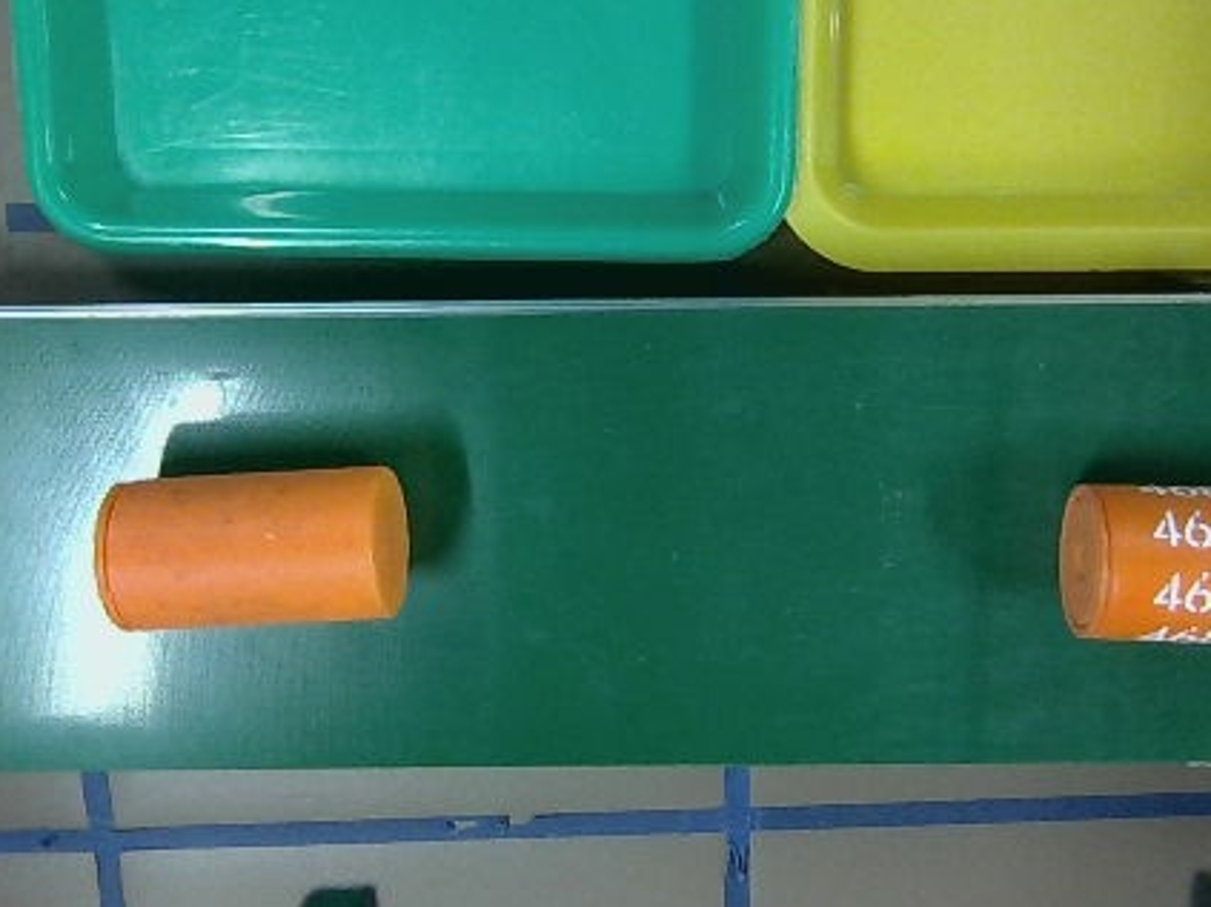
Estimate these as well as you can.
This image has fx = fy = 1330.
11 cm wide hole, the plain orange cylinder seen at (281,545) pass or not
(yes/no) yes
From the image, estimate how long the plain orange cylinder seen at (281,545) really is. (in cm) 8.9
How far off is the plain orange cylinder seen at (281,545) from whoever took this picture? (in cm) 38.7
